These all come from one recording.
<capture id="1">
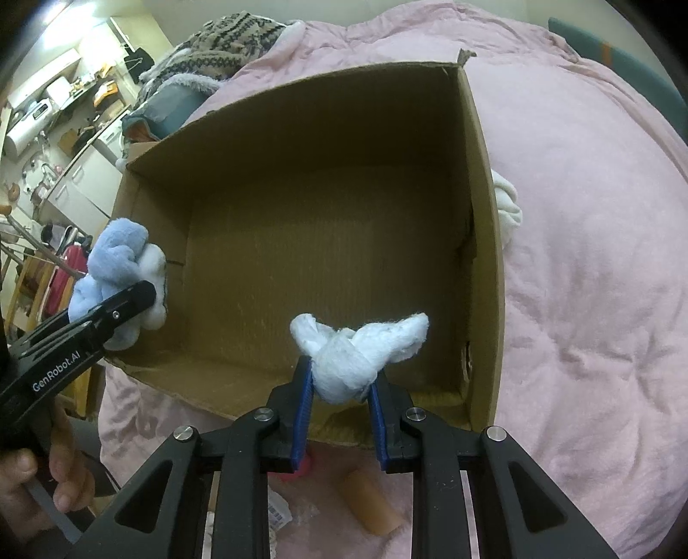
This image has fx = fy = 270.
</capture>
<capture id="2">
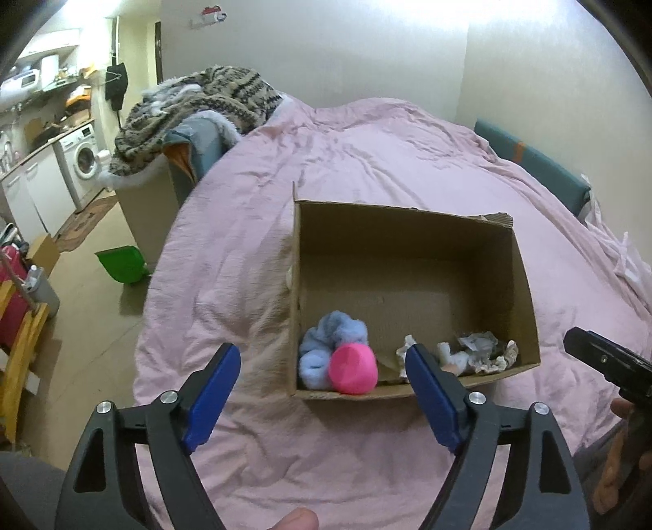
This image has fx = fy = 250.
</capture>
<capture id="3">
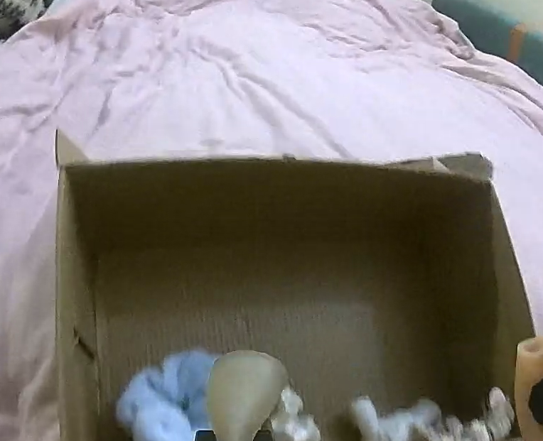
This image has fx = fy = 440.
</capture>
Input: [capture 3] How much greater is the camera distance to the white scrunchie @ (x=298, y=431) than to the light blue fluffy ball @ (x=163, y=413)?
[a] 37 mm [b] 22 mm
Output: a
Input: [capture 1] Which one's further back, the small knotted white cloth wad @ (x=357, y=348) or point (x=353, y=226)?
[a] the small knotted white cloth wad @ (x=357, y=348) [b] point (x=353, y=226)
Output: b
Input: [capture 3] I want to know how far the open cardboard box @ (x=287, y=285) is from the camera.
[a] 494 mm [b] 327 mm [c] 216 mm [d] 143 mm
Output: b
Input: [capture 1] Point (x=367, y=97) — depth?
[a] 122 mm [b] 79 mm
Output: a
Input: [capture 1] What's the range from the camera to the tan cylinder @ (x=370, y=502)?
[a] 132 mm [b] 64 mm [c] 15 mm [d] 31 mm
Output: a
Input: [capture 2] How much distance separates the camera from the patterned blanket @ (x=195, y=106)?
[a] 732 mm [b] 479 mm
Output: b
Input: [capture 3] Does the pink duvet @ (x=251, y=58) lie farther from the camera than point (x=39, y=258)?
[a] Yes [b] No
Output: a
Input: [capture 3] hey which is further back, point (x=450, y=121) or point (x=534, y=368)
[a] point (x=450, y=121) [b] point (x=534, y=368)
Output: a
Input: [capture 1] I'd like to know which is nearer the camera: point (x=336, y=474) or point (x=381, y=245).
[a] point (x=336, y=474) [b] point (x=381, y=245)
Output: a
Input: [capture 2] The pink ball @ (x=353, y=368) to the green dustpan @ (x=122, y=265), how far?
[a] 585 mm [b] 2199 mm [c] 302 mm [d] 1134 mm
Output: d
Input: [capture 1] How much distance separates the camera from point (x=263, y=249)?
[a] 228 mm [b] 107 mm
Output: a
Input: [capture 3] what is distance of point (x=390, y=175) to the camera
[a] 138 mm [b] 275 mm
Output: b
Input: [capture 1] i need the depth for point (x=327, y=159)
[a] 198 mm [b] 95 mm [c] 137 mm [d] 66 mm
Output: a
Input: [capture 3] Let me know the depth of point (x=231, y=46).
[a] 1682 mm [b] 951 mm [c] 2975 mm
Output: b
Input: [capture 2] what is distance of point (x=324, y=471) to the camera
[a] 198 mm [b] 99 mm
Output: a
